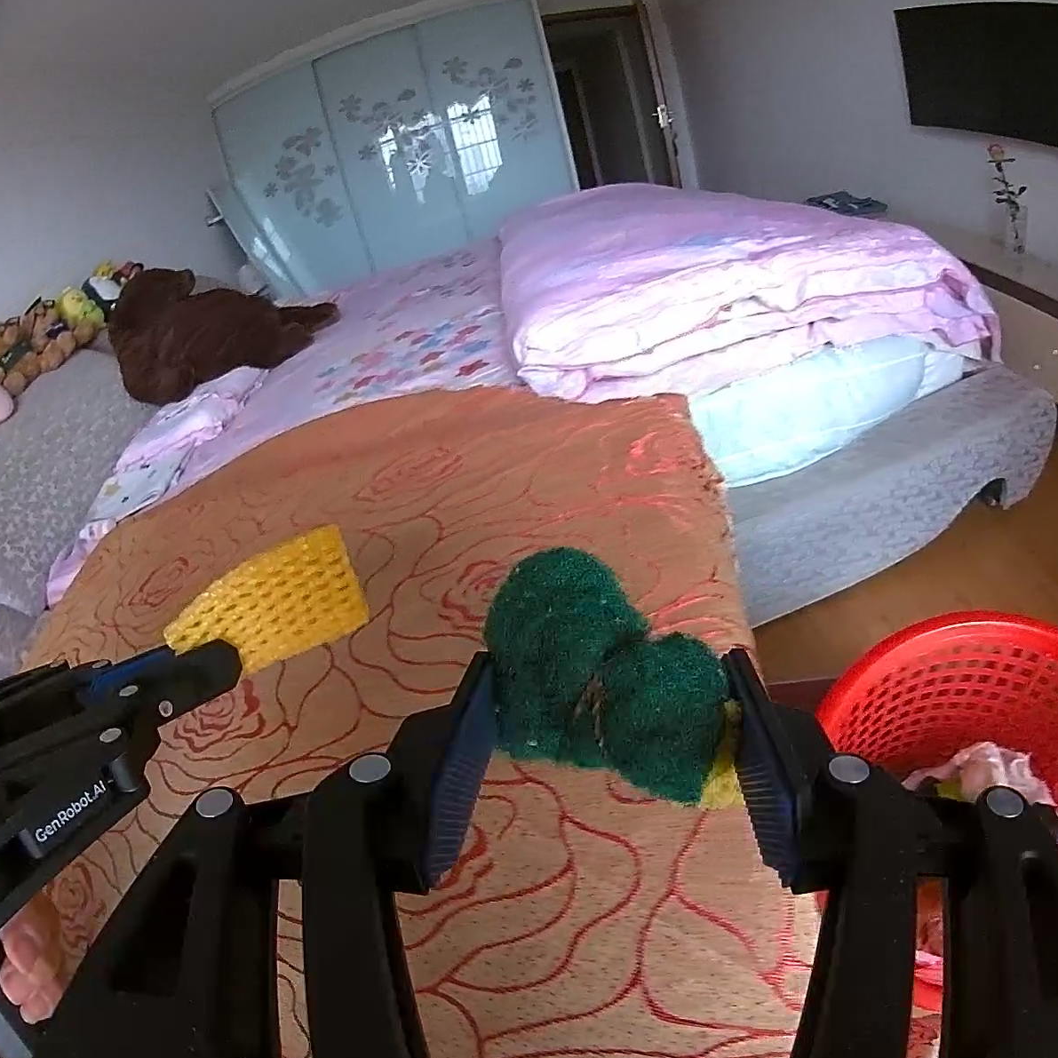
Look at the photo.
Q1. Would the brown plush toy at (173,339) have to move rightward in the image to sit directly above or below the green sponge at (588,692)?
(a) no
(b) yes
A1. (b) yes

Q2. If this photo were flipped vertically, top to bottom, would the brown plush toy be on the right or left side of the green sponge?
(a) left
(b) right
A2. (a) left

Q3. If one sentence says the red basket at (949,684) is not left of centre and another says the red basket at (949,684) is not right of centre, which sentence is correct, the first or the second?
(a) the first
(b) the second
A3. (a) the first

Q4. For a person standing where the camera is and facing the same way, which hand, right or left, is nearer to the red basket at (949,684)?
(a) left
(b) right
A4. (b) right

